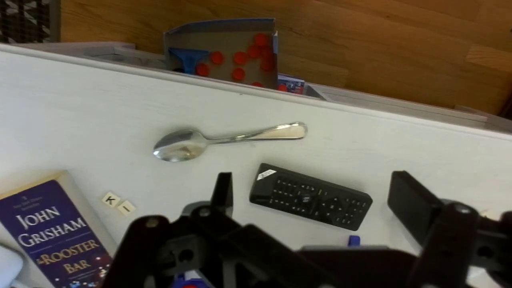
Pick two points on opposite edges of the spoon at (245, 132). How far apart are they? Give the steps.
Physical size ≈ 19.1 cm
Edge pixels: (153, 150), (302, 122)
Size in the image = √((302 - 153)² + (150 - 122)²) = 152 px
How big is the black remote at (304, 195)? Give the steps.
Physical size ≈ 15.8 cm
Edge pixels: (254, 181), (365, 214)
Size in the image = √((365 - 254)² + (214 - 181)²) = 116 px
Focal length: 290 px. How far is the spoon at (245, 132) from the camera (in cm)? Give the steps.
Depth = focal length · physical size / size in the image = 290 · 19.1 / 152 = 36.4 cm
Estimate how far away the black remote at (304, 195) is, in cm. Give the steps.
Depth = focal length · physical size / size in the image = 290 · 15.8 / 116 = 39.5 cm
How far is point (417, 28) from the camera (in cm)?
100.0
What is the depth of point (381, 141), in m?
0.390
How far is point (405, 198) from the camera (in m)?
0.144
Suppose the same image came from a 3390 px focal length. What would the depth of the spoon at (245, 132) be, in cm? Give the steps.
Depth = focal length · physical size / size in the image = 3390 · 19.1 / 152 = 426.0 cm
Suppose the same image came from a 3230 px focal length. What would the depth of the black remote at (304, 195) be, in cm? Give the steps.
Depth = focal length · physical size / size in the image = 3230 · 15.8 / 116 = 439.9 cm
